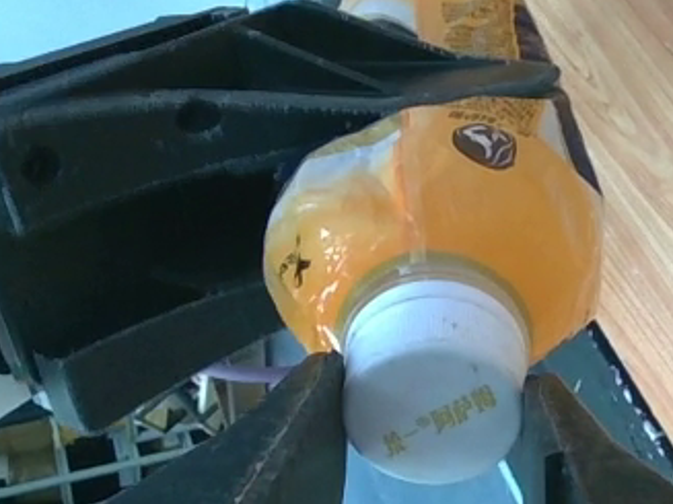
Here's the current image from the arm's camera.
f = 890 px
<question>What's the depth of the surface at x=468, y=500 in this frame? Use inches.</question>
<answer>20.1 in or so.</answer>
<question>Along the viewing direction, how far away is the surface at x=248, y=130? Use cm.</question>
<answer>I'd estimate 19.3 cm.</answer>
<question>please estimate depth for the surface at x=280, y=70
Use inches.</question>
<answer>Estimated at 8.6 in.</answer>
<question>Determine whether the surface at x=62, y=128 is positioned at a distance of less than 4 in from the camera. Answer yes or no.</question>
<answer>No</answer>
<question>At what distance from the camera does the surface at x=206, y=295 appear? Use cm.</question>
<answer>21.1 cm, roughly.</answer>
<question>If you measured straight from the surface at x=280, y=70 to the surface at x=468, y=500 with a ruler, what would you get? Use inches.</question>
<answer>~14.2 in</answer>
